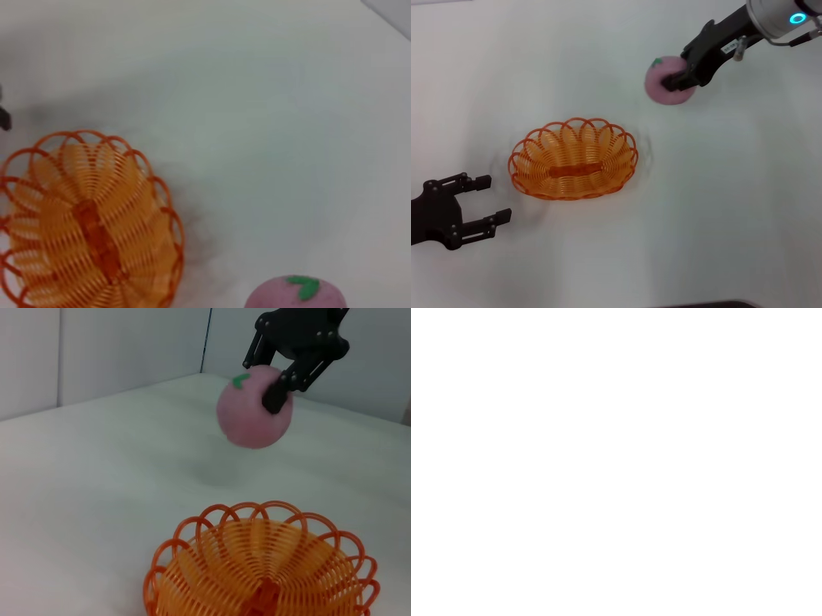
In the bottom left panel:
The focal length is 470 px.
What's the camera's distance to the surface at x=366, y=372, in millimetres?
795 mm, roughly.

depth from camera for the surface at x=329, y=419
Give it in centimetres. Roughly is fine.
The surface at x=329, y=419 sits about 75 cm away.

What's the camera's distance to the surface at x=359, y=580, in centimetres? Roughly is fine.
Its depth is about 29 cm.

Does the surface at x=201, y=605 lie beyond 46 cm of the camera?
No

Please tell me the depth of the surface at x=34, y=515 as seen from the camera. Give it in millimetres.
Maybe 362 mm.

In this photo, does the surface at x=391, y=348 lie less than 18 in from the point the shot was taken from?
No

